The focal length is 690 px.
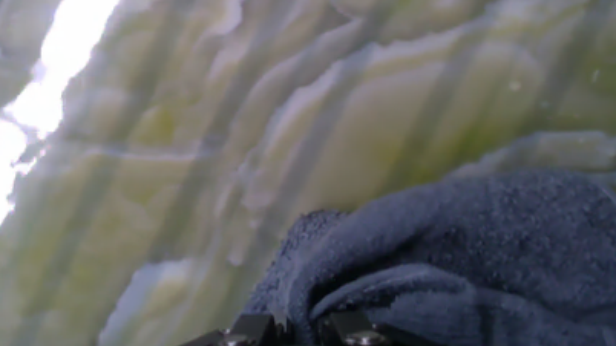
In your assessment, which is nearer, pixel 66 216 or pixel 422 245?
pixel 422 245

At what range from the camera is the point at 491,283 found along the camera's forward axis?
0.26 meters

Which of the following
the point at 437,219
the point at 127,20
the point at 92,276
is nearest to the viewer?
the point at 437,219

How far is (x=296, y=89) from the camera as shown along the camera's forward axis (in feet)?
0.99

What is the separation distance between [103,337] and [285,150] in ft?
0.41

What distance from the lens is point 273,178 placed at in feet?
1.01

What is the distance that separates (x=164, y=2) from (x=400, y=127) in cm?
11.8

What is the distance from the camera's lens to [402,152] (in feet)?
0.98

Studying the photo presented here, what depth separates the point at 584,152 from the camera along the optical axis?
29.0 cm

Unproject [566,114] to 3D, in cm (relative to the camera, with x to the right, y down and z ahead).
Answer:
(10.8, -2.5, 28.9)

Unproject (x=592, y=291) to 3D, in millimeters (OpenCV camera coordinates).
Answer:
(106, 44, 261)

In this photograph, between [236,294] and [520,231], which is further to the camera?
[236,294]

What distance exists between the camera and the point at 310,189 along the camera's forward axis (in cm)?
30.8

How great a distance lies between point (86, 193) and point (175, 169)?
0.144ft

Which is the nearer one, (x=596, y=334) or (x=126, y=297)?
(x=596, y=334)

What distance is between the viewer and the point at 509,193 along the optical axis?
25.7cm

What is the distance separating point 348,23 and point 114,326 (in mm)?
177

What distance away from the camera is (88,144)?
1.041ft

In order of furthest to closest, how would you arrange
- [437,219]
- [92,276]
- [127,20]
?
[92,276] → [127,20] → [437,219]

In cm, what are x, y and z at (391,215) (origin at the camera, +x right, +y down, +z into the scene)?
(3.0, 1.5, 25.1)

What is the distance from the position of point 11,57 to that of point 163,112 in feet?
0.25

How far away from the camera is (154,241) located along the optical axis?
0.32 m
